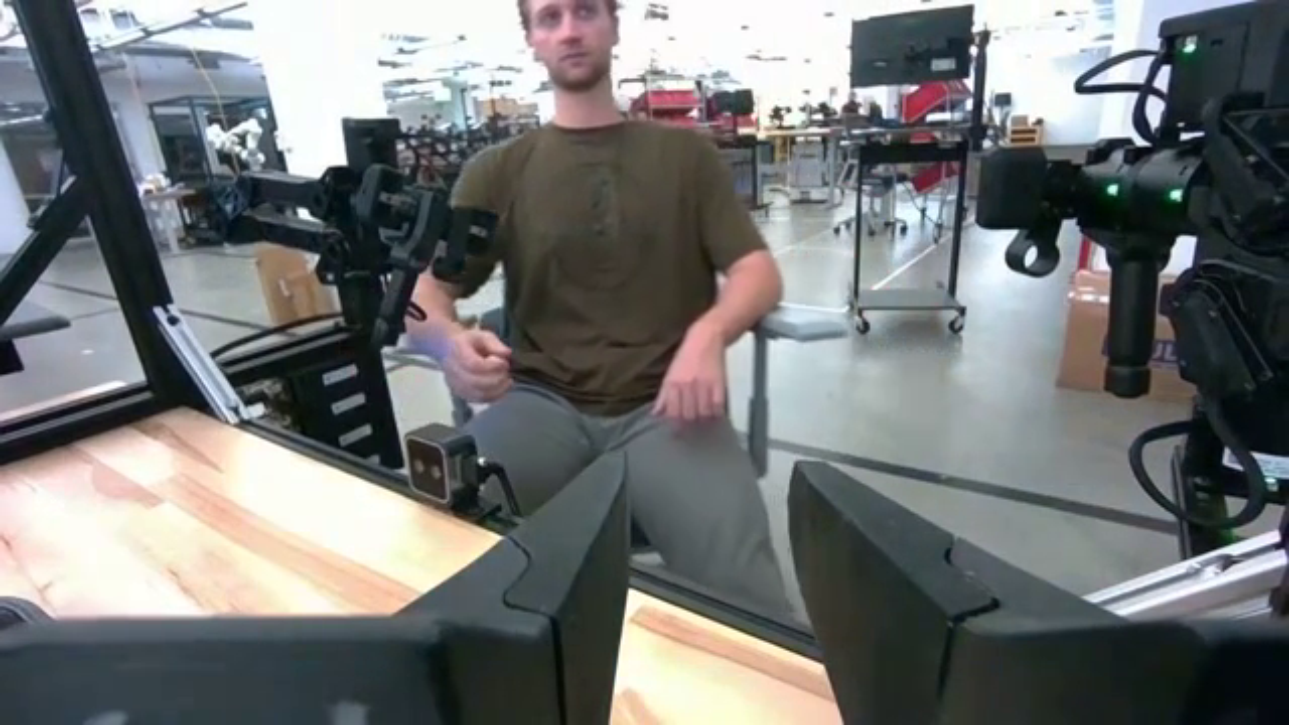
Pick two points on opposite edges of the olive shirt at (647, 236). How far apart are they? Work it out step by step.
Actual size ≈ 35.0 cm
Opposite edges: (505, 306), (734, 195)
Apparent size = √((734 − 505)² + (306 − 195)²) = 254 px
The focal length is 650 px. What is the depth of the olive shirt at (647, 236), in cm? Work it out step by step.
Depth = focal length × actual size ÷ apparent size = 650 × 35.0 ÷ 254 = 89.6 cm
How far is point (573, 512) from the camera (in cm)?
8.2
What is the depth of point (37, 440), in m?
0.594
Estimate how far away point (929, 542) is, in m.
0.073
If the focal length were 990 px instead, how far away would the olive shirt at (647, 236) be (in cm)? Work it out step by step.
Depth = focal length × actual size ÷ apparent size = 990 × 35.0 ÷ 254 = 136.4 cm
